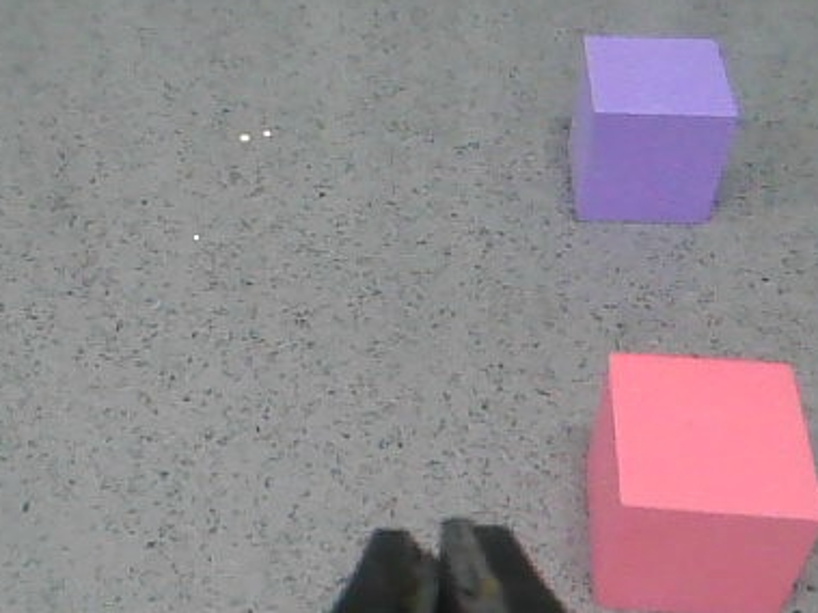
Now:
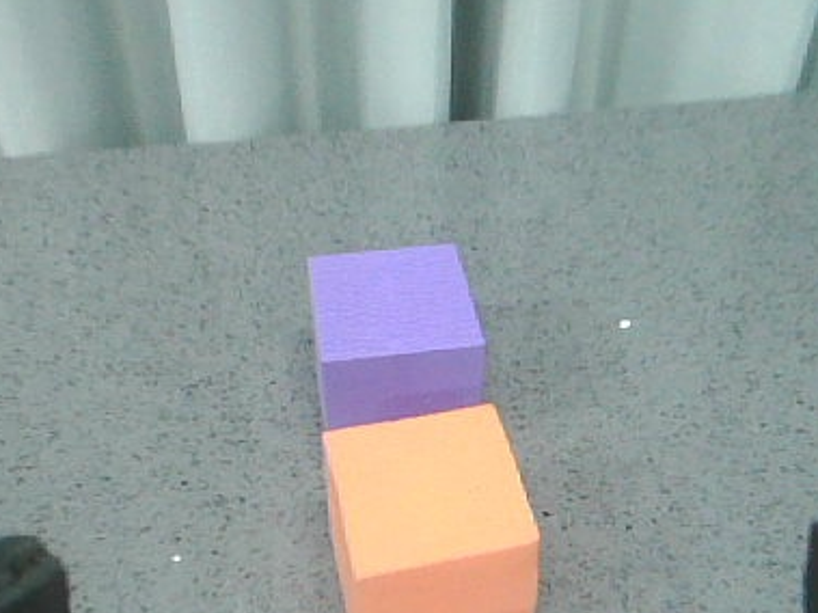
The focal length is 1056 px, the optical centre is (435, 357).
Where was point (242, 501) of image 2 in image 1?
[502, 235]
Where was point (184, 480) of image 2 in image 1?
[454, 213]
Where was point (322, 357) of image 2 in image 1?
[594, 110]
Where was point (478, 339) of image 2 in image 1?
[731, 112]
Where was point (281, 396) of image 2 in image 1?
[538, 163]
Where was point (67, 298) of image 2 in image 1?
[360, 71]
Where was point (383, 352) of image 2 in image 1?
[648, 110]
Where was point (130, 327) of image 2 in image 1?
[412, 97]
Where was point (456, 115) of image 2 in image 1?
out of view
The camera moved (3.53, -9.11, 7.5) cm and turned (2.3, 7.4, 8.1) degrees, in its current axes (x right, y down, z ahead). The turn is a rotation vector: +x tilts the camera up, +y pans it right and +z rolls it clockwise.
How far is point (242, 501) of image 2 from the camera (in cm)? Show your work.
Match in image 1: (502, 235)
Lens distortion: small
Corrected for the turn = (502, 235) rotated by (-2.3, -7.4, -8.1) degrees = (351, 279)
Shift in y = 279 - 501 = -222 px
Pixels from centre = 279 - 357 = -78 px
Depth = (focal length * move down - pixels from centre * move ahead) / shift = (1056 * (-9.11) - (-78) * 7.5) / (-222) = (-9620.16 - (-585)) / (-222) = -9035.16 / (-222) = 40.7 cm
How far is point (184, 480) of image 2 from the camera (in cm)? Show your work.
Match in image 1: (454, 213)
Lens distortion: small
Corrected for the turn = (454, 213) rotated by (-2.3, -7.4, -8.1) degrees = (300, 263)
Shift in y = 263 - 480 = -217 px
Pixels from centre = 263 - 357 = -94 px
Depth = (focal length * move down - pixels from centre * move ahead) / shift = (1056 * (-9.11) - (-94) * 7.5) / (-217) = (-9620.16 - (-705)) / (-217) = -8915.16 / (-217) = 41.1 cm
